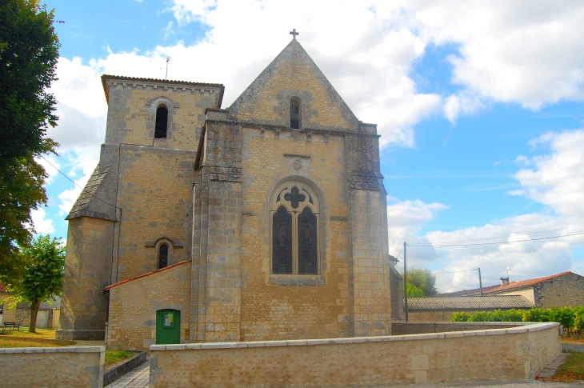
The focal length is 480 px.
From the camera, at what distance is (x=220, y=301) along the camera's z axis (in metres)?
15.2

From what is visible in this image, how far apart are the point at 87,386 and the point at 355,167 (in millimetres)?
11238

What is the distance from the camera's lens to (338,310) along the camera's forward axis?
53.9 ft

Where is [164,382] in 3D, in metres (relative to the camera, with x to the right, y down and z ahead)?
(-2.68, 3.94, 10.02)

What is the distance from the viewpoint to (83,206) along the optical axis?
2016cm

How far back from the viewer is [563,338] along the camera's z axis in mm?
26531

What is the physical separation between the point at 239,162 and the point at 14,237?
10.4m

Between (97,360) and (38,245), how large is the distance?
68.7ft

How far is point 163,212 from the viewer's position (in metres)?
21.9

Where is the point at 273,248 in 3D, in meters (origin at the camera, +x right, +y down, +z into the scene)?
(-0.65, 1.89, 16.58)

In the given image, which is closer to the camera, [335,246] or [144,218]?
[335,246]

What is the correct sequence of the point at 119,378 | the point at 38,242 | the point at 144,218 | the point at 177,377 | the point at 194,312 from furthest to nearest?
the point at 38,242, the point at 144,218, the point at 194,312, the point at 119,378, the point at 177,377

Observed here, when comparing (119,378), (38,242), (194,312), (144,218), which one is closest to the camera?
(119,378)

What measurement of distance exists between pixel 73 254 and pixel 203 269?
7.44m

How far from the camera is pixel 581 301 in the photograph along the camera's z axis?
3750 centimetres

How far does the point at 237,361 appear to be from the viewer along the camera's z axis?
33.8 ft

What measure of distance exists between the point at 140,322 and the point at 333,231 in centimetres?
741

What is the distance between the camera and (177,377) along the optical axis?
10.1 metres

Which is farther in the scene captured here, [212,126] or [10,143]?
[212,126]

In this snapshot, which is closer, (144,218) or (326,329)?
(326,329)

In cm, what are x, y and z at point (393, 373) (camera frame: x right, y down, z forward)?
(231, 410, 1092)

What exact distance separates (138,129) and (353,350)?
54.0 ft

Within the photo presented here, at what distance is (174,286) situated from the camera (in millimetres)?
16641
